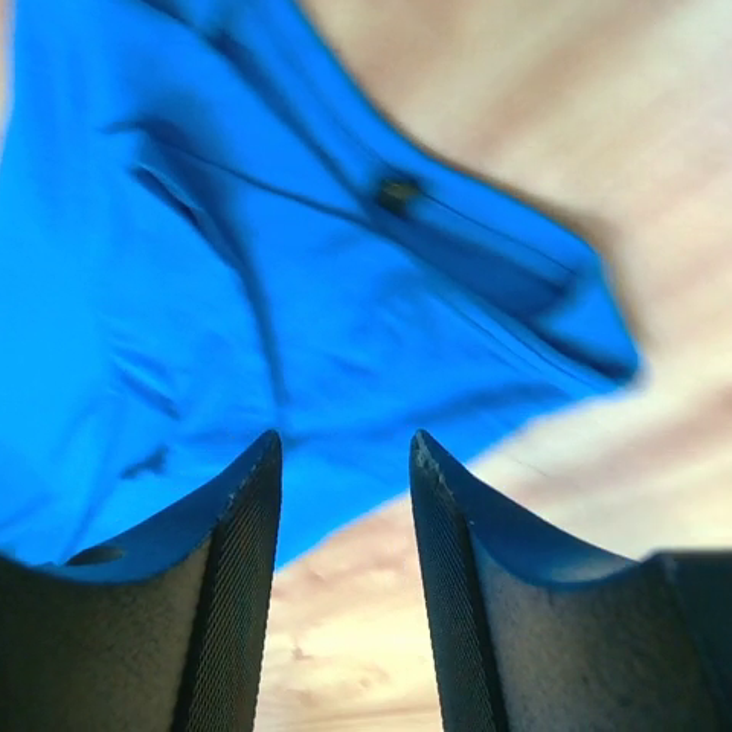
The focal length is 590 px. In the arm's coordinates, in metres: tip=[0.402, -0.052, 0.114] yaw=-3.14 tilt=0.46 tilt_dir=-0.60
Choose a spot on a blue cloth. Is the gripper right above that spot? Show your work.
Blue cloth: pixel (206, 281)
Spot straight below the gripper: (434, 296)
Error right in the picture ≈ -0.103 m
Error up in the picture ≈ -0.018 m (measured parallel to the ground, though from here the point appears above the landing spot)
Picture right, in the arm's axes = (cos(yaw), sin(yaw)) = (cos(-3.14), sin(-3.14)) = (-1.000, -0.002)
Picture up, in the arm's axes = (-sin(yaw), cos(yaw)) = (0.002, -1.000)
Move = error right × picture right + error up × picture up = -0.103 × (-1.000, -0.002) + (-0.018) × (0.002, -1.000) = (0.103, 0.018) m
Target = tip + move = (0.402, -0.052) + (0.103, 0.018) = (0.505, -0.034) m
Length of the move = √(0.103² + 0.018²) = 0.105 m
Lined up (within 0.02 m)? 0.105 ≥ 0.02, so no
